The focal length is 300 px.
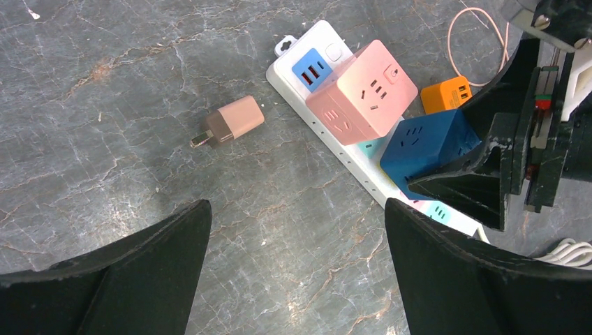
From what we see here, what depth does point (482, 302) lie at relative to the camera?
0.227 feet

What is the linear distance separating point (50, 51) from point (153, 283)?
0.774 feet

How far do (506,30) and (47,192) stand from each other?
0.592 metres

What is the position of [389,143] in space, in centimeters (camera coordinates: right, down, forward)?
(8.4, -2.4, 28.4)

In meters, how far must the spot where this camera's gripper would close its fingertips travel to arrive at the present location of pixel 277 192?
0.148

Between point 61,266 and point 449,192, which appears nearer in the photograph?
point 61,266

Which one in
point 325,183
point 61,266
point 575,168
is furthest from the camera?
point 325,183

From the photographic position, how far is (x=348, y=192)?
1.075ft

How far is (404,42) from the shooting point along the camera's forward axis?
0.368 m

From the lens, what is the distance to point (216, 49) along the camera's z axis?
0.910ft

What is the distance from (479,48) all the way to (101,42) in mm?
458

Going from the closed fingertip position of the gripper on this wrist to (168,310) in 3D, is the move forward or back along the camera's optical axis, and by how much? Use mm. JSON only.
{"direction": "back", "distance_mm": 49}

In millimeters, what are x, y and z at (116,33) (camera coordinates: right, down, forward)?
(-151, -111, 246)

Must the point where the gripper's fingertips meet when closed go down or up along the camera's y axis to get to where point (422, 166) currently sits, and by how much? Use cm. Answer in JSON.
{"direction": "up", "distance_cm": 2.0}

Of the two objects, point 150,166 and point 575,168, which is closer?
point 575,168

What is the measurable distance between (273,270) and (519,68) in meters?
0.258

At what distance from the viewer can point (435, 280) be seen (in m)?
0.093

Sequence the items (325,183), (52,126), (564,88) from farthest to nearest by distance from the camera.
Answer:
(325,183) → (52,126) → (564,88)

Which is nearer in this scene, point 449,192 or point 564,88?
point 564,88

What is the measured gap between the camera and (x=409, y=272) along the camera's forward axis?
0.379ft

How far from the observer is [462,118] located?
0.835 feet

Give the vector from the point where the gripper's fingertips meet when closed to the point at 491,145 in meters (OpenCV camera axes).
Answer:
(0.104, -0.031, 0.011)

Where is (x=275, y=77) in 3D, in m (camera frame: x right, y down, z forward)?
(-0.023, -0.084, 0.278)

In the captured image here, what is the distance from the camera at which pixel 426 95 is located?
36.6cm

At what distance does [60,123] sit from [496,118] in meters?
0.298

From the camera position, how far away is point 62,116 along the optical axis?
0.752 feet

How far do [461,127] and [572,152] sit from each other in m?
0.086
